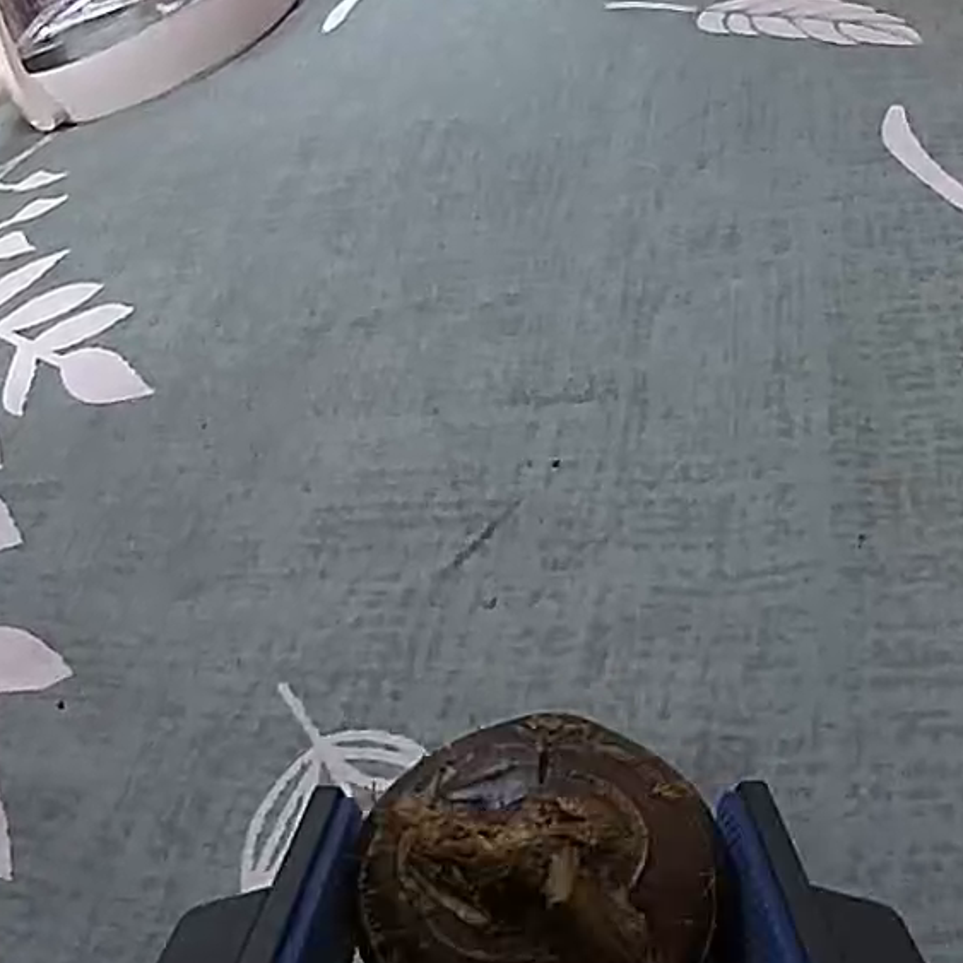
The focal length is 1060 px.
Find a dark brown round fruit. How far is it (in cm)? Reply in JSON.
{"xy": [534, 869], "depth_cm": 9.7}
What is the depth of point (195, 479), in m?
0.209
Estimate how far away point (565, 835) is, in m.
0.101
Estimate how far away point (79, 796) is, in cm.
16.2
